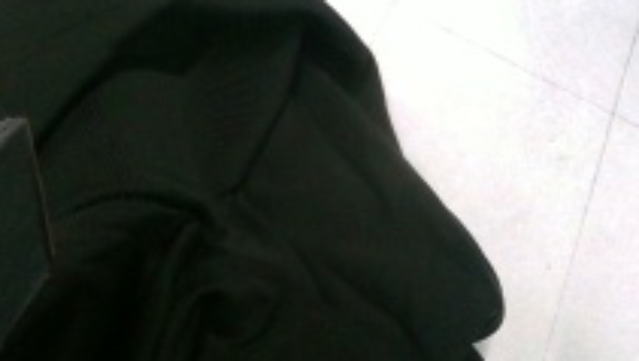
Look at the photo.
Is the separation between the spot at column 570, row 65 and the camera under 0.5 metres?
Yes
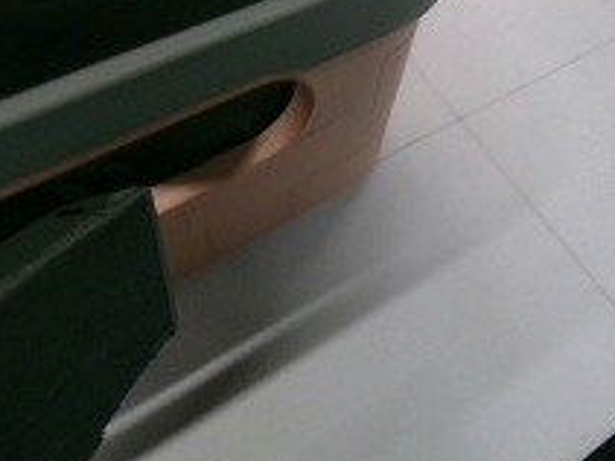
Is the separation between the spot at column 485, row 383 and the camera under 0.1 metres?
No
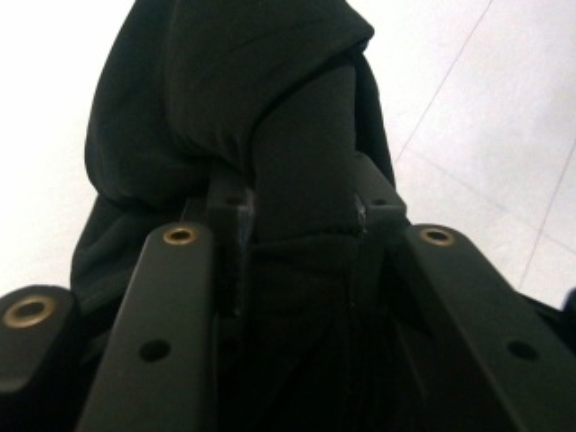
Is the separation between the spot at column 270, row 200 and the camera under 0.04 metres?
No
